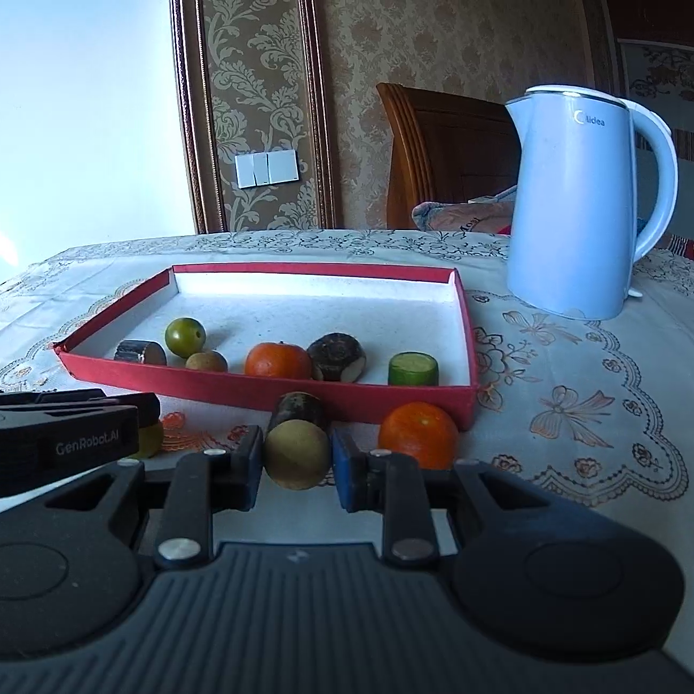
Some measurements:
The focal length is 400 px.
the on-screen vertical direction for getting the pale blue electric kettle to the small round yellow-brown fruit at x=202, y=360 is down
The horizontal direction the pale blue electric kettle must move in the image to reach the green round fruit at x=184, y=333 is left.
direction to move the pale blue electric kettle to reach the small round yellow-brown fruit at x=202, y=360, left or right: left
